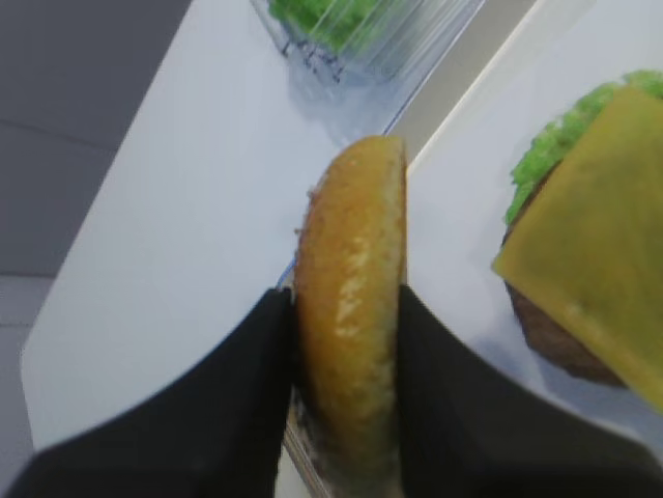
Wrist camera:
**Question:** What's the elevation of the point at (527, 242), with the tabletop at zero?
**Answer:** Its height is 5.4cm.

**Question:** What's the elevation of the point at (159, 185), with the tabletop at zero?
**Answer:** Its height is 0.0cm.

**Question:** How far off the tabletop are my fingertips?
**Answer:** The tips are 15.0cm up.

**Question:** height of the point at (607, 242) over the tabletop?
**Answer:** It's 5.0cm up.

